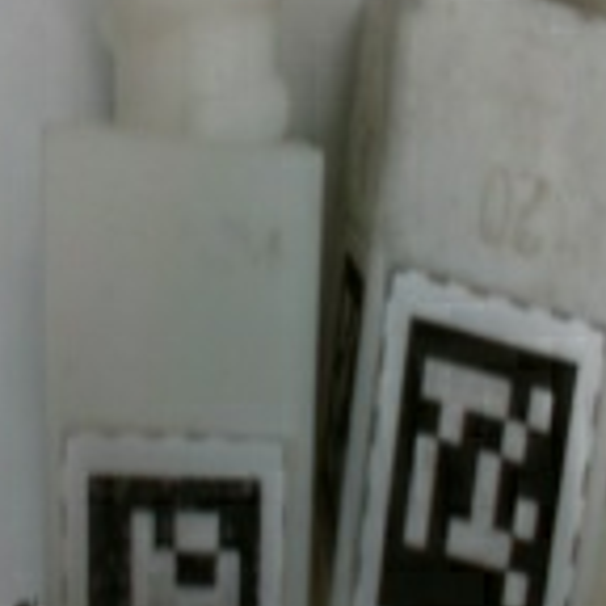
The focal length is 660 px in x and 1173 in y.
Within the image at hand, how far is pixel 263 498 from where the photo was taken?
0.080 metres

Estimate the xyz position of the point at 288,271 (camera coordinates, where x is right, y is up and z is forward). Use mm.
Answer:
(-2, 2, 78)

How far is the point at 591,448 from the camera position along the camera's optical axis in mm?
82

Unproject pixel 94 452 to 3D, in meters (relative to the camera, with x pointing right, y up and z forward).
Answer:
(-0.022, -0.009, 0.070)

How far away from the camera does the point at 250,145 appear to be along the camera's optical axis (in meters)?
0.078

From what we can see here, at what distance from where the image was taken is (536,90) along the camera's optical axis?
0.077 metres

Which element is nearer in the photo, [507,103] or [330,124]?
[507,103]

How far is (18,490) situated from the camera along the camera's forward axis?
0.108 metres

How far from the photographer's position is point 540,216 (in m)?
0.078

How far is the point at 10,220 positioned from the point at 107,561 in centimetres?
4.7

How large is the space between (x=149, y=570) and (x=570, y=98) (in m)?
0.057

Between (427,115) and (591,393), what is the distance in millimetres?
28

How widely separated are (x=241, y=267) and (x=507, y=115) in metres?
0.032

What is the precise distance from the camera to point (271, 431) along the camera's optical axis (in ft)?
0.261

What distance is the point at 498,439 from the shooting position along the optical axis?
81mm

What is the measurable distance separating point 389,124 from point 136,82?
31 millimetres

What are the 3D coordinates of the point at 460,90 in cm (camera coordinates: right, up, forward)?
(1.8, 1.4, 7.6)

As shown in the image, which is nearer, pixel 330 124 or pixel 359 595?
pixel 359 595

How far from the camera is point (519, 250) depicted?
0.079 metres

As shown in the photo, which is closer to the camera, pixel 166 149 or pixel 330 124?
pixel 166 149
